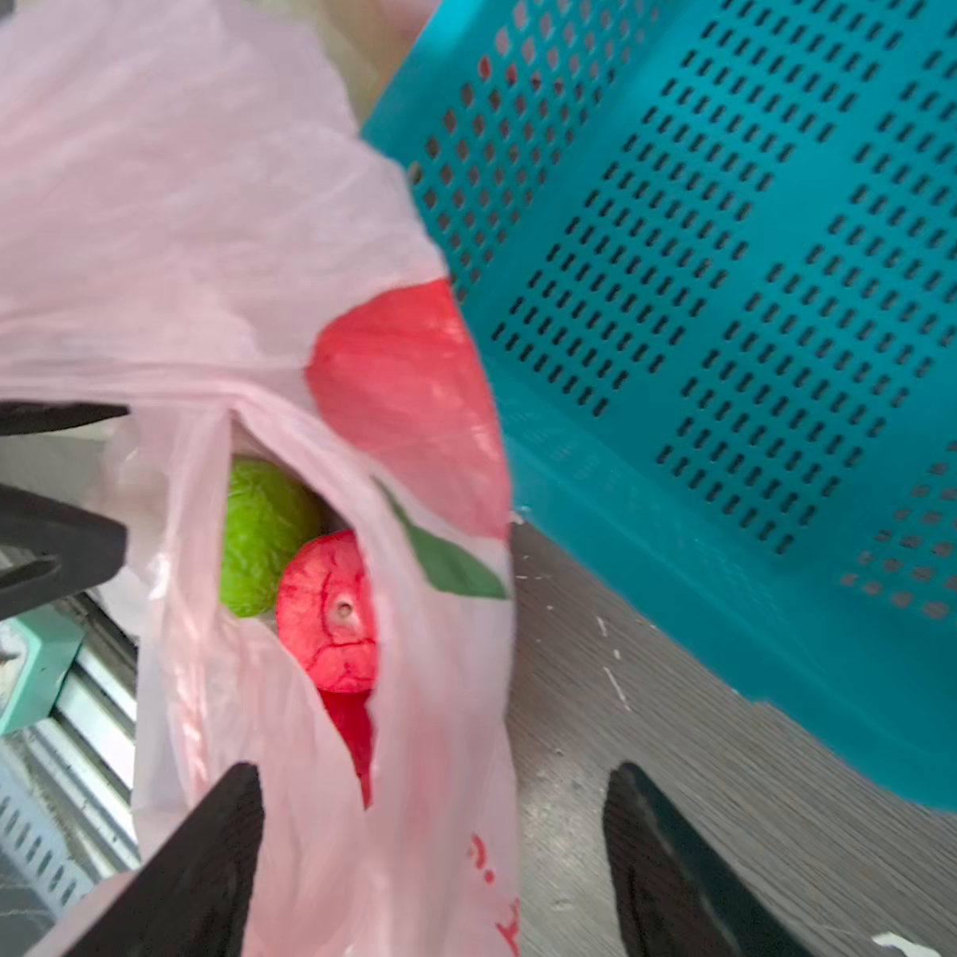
Input: How far to the left or right of where the gripper is pointing is the teal basket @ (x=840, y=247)?
Output: right by 163 mm
Input: What two moves in the plane at right angles to the fingers would put the TCP in line with the pink bag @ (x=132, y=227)?
Output: left by 47 mm / up by 84 mm
Input: Should the hand be moved left or right to match up with the green fruit?
Output: left
Input: Camera frame question: should the TCP go up or down to point at the teal basket?
Output: up
